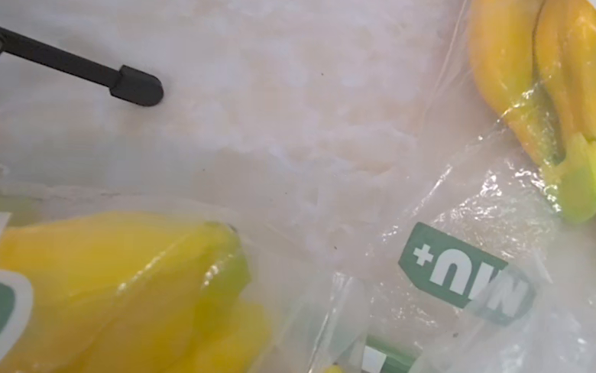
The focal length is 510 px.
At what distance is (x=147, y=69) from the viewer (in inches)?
12.16

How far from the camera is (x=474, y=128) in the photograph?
0.28m

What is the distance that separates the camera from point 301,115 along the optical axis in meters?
0.29

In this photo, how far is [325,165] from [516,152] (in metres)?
0.11

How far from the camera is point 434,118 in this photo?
0.945 ft

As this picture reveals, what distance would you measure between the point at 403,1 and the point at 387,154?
11.3cm

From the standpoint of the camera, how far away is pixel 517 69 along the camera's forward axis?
0.25 meters

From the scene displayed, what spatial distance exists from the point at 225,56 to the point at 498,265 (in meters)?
0.19

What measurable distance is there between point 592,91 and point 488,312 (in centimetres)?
11.0

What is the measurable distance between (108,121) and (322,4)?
0.449 ft

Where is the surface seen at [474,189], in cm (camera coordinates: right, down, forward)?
(9.4, 0.1, 26.3)

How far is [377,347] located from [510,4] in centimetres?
17.0

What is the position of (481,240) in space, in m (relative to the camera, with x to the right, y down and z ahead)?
(0.092, 0.025, 0.245)

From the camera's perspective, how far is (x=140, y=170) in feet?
0.90

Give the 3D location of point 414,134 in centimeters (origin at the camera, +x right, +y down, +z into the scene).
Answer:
(6.5, -2.7, 28.3)

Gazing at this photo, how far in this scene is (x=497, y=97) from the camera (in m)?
0.26

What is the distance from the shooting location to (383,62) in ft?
1.02

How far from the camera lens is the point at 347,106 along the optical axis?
0.964 ft
